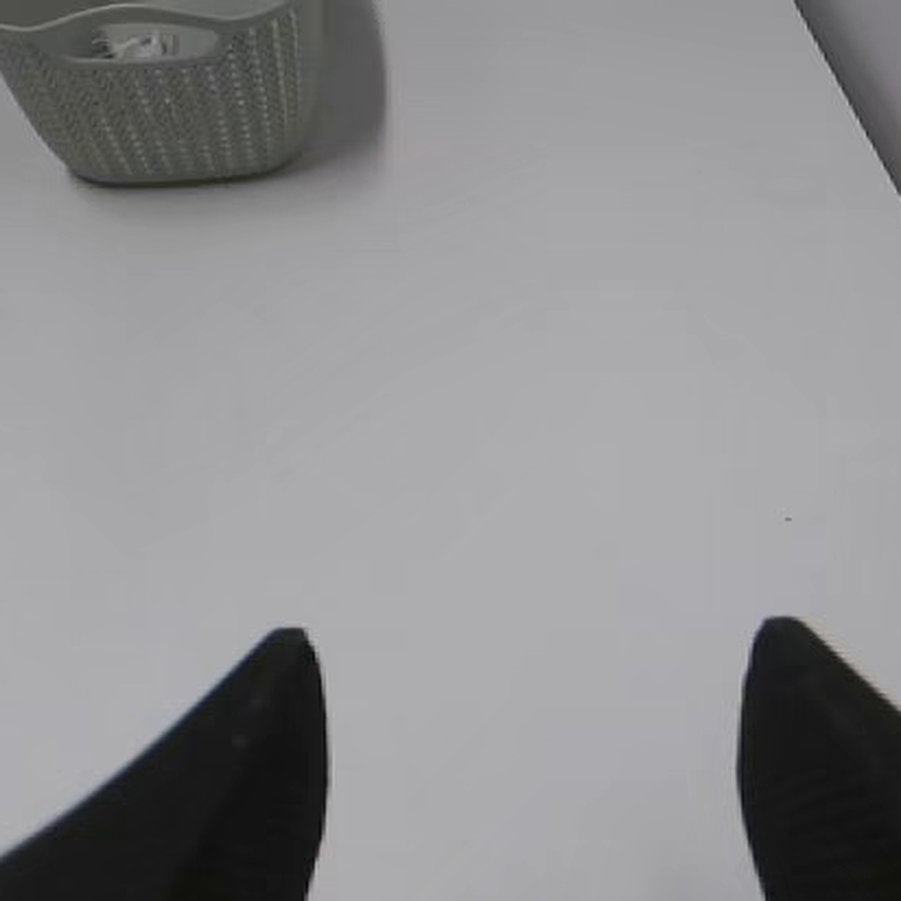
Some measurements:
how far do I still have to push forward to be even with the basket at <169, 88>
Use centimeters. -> Roughly 40.7 cm.
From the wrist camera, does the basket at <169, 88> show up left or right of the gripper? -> Left.
